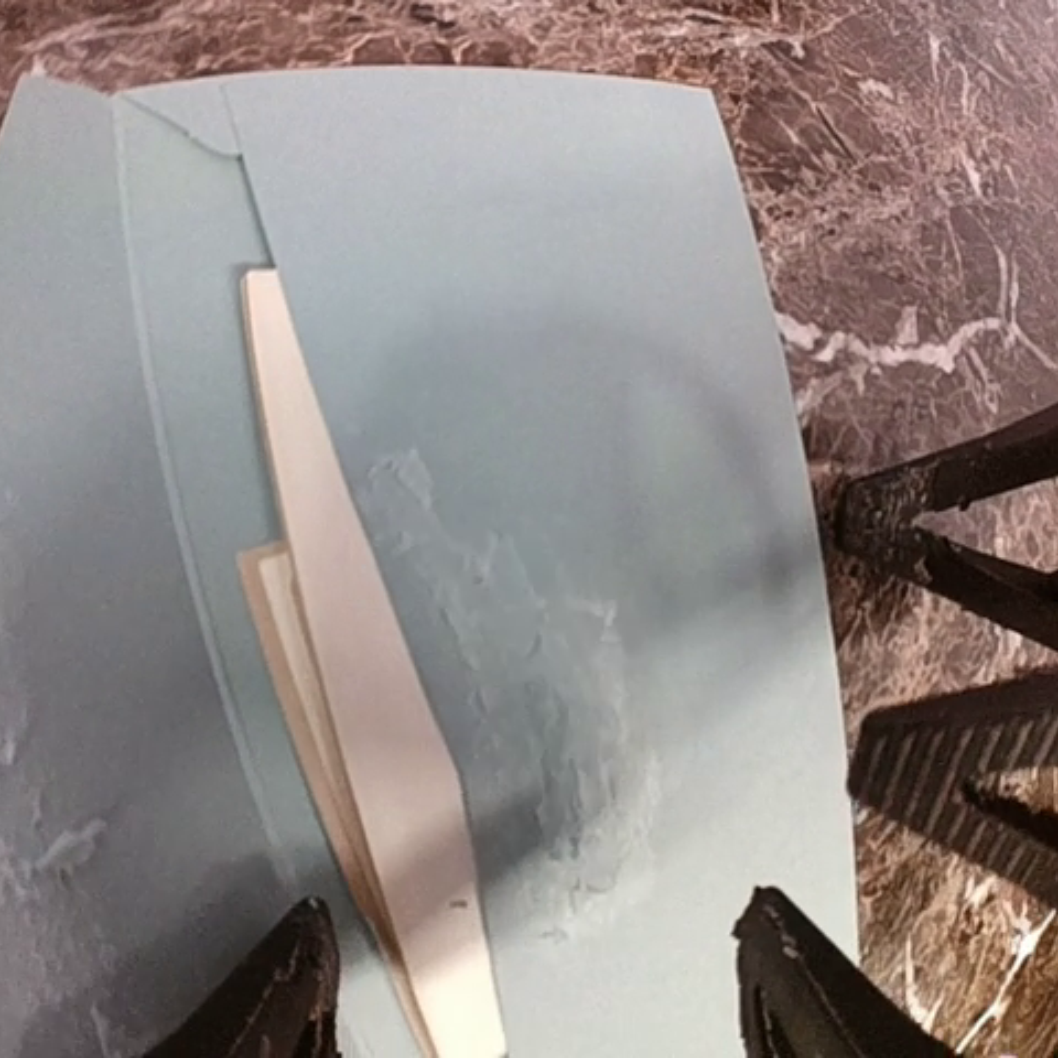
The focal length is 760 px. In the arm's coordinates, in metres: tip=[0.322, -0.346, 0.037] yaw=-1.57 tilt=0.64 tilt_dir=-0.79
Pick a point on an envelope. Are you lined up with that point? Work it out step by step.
Envelope: at (514, 258)
Going straight down, the gripper lands at: (482, 881)
Error right in the image ~ 0.007 m
Error up in the image ~ 0.097 m
Image right, in the arm's axes = (cos(yaw), sin(yaw)) = (cos(-1.57), sin(-1.57)) = (0.001, -1.000)
Image up, in the arm's axes = (-sin(yaw), cos(yaw)) = (1.000, 0.001)
Move = error right * image right + error up * image up = 0.007 * (0.001, -1.000) + 0.097 * (1.000, 0.001) = (0.097, -0.007) m
Goal = tip + move = (0.322, -0.346) + (0.097, -0.007) = (0.419, -0.353) m
Length of the move = sqrt(0.097**2 + (-0.007)**2) = 0.097 m
Lined up (within 0.02 m)? 0.097 >= 0.02, so no
